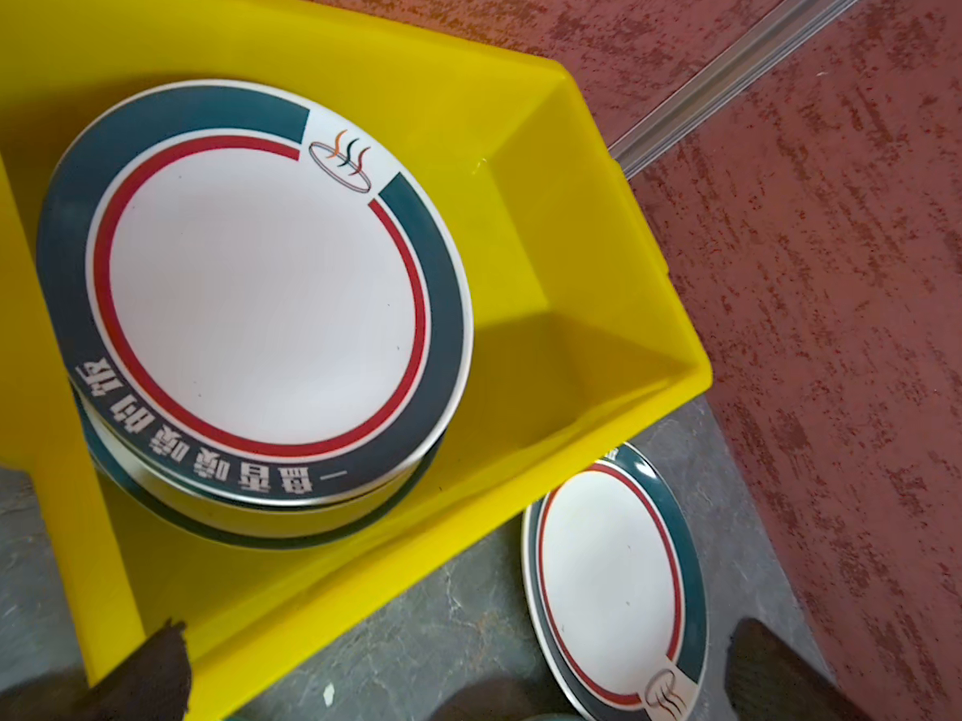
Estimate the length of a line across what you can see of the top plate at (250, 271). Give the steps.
True size ≈ 17.8 cm
Edge pixels: (189, 81), (324, 503)
Size in pixels = √((324 - 189)² + (503 - 81)²) = 443 px
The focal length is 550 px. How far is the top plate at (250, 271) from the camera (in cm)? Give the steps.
Distance = focal length × true size / size in pixels = 550 × 17.8 / 443 = 22.1 cm
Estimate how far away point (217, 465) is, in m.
0.195
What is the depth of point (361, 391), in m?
0.251
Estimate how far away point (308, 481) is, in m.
0.212
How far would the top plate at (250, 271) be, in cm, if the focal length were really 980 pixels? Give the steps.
Distance = focal length × true size / size in pixels = 980 × 17.8 / 443 = 39.4 cm
